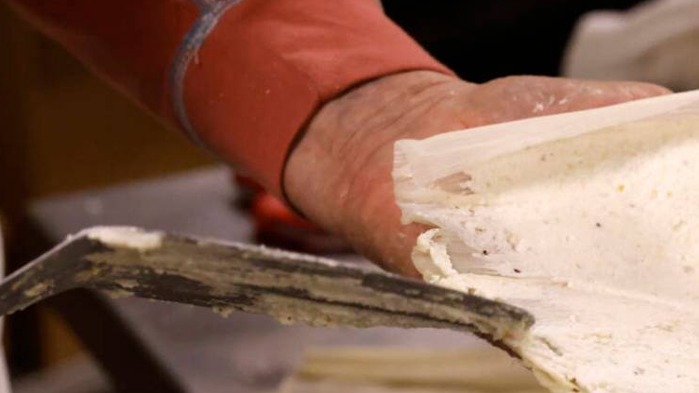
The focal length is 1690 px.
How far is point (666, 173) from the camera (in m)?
0.604
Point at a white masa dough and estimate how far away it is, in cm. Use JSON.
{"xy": [666, 332], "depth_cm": 57.4}
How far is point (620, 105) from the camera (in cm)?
60.6
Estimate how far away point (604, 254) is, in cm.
59.0
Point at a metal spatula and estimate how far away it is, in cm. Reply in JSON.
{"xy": [230, 286], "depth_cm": 52.0}
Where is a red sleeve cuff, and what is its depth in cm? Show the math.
Pixel: (284, 67)
Endpoints: (184, 122), (383, 13)
Span in the image = sqrt((383 - 184)^2 + (122 - 13)^2) = 227 px
Actual span ≈ 8.9 cm
Depth = focal length * actual span / span in the image = 1690 * 8.9 / 227 = 66.3 cm
